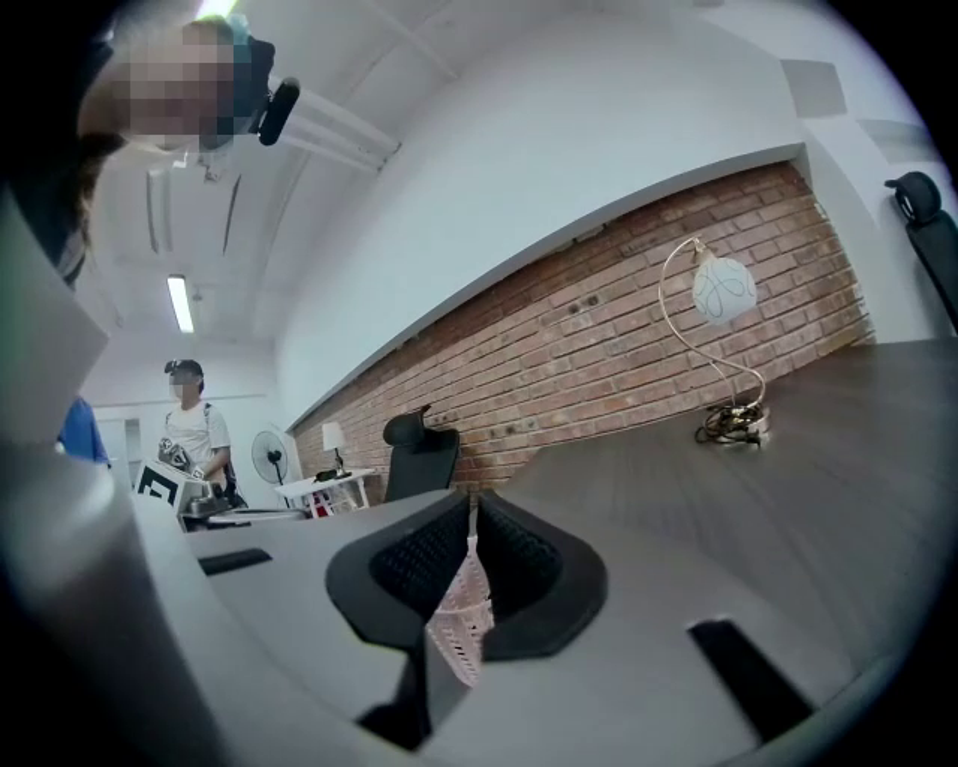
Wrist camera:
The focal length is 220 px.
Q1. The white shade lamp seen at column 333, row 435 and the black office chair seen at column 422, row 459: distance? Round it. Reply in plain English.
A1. Taking depth into account, the white shade lamp seen at column 333, row 435 and the black office chair seen at column 422, row 459 are 80 cm apart.

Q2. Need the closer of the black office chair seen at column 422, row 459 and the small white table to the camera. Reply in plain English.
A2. In this photo, of the black office chair seen at column 422, row 459 and the small white table, the one closer to the camera is the black office chair.

